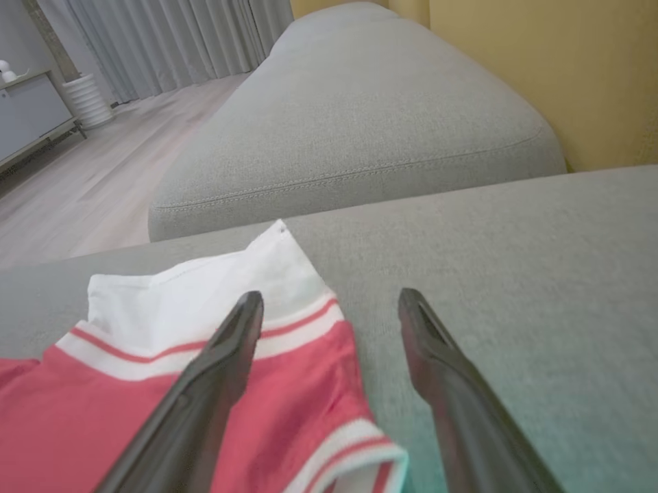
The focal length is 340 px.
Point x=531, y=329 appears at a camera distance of fourteen centimetres.
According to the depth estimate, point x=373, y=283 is eighteen centimetres from the camera.
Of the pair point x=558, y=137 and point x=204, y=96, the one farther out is point x=204, y=96.
